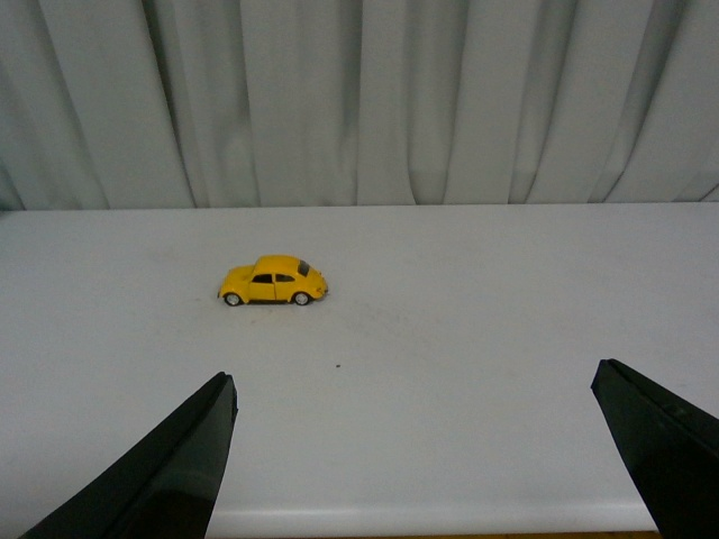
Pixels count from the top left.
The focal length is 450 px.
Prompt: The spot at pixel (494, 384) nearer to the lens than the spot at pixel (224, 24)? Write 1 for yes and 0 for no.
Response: 1

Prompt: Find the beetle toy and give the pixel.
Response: (273, 282)

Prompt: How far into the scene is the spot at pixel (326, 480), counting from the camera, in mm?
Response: Maybe 334 mm.

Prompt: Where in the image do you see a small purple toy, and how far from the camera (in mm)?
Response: This image doesn't seem to have a small purple toy in it.

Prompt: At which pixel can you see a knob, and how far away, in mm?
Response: There isn't a knob in this view.

